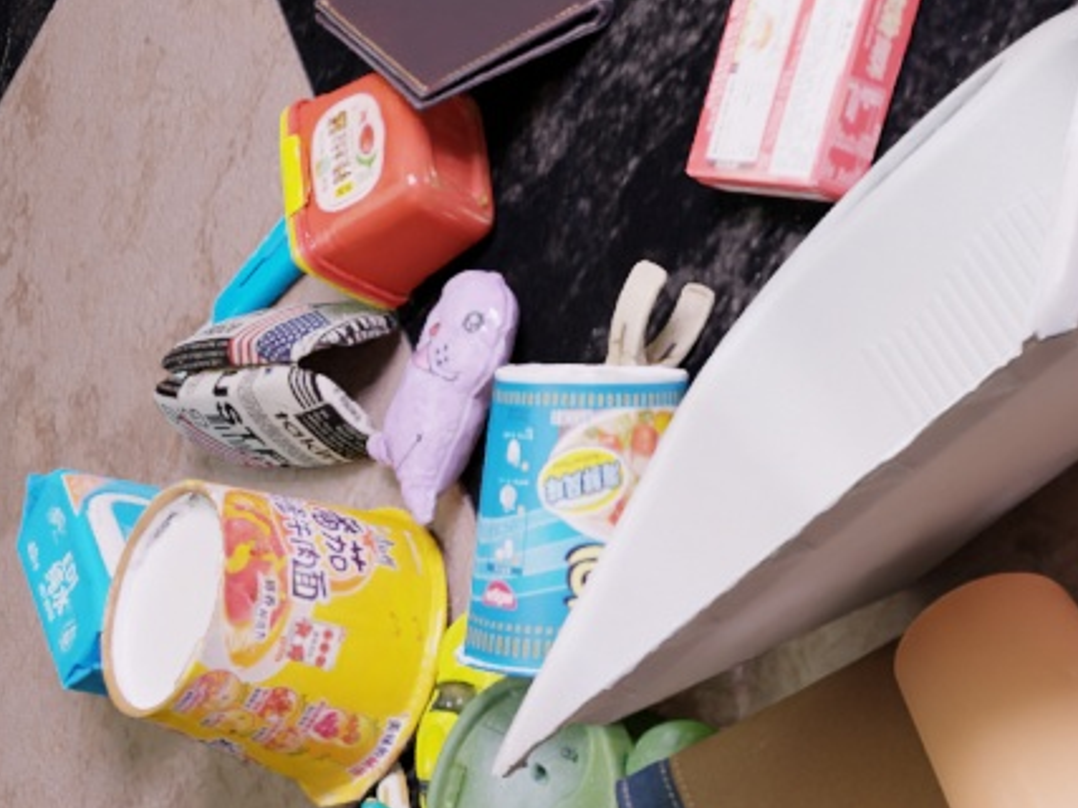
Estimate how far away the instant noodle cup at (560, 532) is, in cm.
85.4
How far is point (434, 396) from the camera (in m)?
0.997
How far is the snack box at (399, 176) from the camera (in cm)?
105.0
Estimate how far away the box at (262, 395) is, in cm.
113.1
